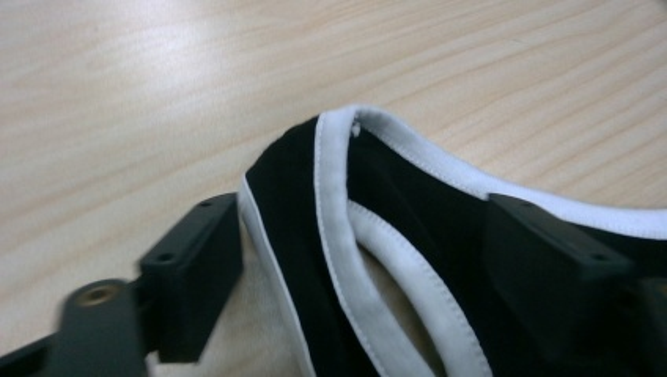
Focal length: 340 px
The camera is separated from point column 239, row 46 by 0.153 m.
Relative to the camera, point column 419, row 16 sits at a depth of 0.169 m.
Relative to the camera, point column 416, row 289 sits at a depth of 0.087 m.
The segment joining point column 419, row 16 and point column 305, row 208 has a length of 0.129 m.
